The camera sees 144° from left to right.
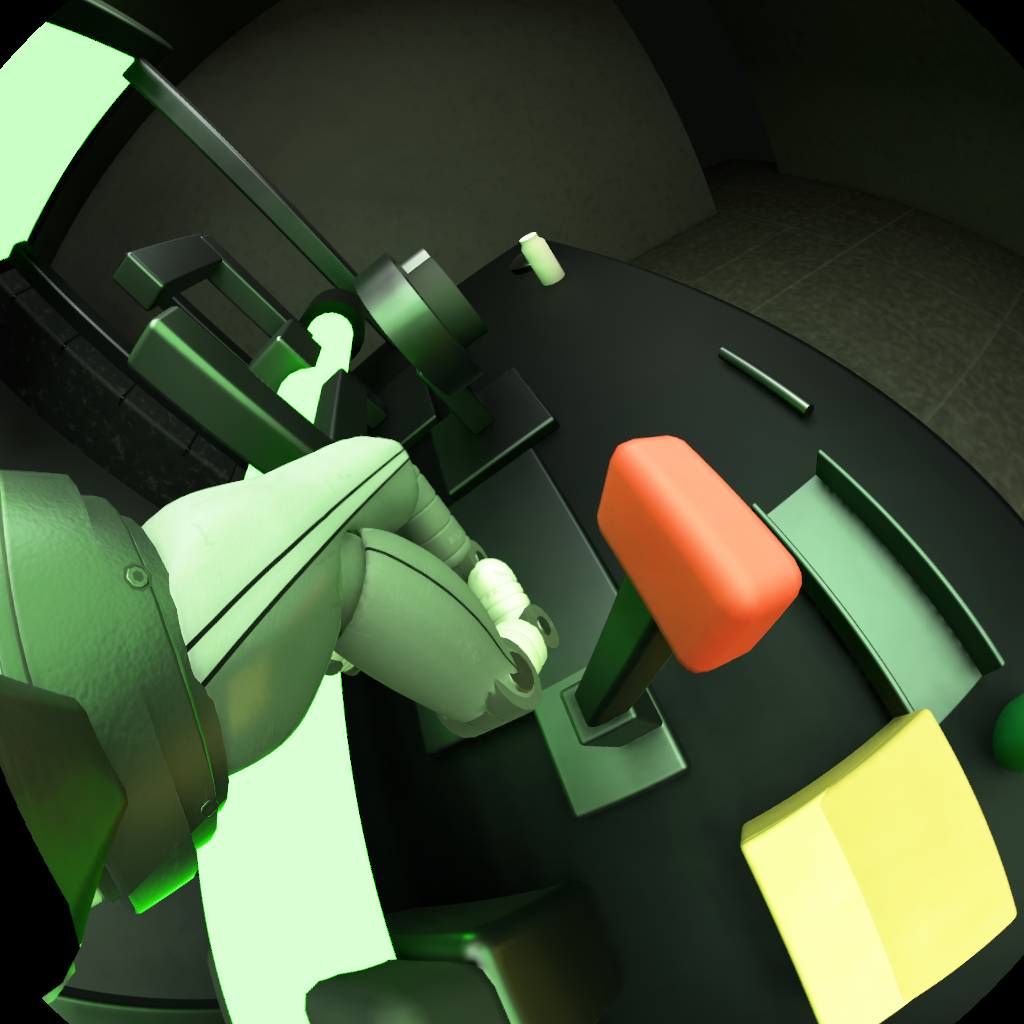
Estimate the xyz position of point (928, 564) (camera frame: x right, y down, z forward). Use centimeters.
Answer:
(27.5, 3.5, 16.7)

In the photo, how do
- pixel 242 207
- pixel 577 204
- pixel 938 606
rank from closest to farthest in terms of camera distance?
pixel 938 606 → pixel 242 207 → pixel 577 204

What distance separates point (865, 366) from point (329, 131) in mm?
2555

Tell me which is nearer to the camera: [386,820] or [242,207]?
[386,820]

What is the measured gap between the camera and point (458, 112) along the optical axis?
1.345 meters

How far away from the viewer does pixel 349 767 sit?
19.1cm

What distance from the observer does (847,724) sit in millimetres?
179

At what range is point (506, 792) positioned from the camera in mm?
281

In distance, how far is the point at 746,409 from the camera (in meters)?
0.348

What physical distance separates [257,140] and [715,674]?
2540mm

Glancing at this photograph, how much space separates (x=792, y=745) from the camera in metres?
0.195

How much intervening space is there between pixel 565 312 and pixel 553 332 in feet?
0.183

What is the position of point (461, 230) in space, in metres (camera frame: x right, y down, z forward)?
(-0.271, -1.513, 1.822)

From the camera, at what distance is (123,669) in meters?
0.024

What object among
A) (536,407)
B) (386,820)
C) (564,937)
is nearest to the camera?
(564,937)

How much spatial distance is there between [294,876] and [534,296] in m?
0.855

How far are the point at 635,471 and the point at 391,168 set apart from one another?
2.284 metres

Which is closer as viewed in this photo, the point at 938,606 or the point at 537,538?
the point at 938,606

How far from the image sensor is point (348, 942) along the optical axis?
0.319 feet

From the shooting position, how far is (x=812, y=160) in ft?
5.150

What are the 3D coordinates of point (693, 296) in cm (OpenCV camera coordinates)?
(25.4, -30.2, 47.8)

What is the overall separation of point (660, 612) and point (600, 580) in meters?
0.216

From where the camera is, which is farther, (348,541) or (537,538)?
(537,538)
